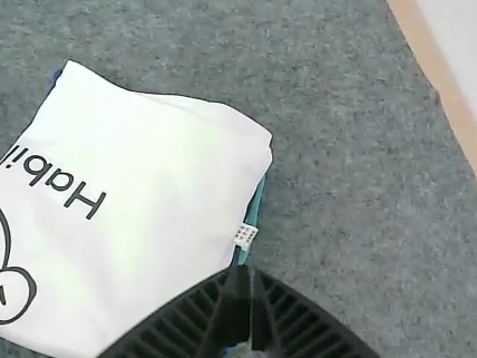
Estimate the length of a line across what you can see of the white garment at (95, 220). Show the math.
True size ≈ 15.5 cm
Opposite edges: (42, 352), (146, 95)
Size in pixels = √((146 − 42)² + (352 − 95)²) = 277 px
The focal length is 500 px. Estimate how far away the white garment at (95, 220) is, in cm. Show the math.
Depth = focal length × true size / size in pixels = 500 × 15.5 / 277 = 28.0 cm
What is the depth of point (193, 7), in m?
0.434
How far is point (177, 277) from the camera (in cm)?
27.0
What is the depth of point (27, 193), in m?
0.276
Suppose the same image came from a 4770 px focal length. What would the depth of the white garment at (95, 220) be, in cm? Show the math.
Depth = focal length × true size / size in pixels = 4770 × 15.5 / 277 = 266.9 cm
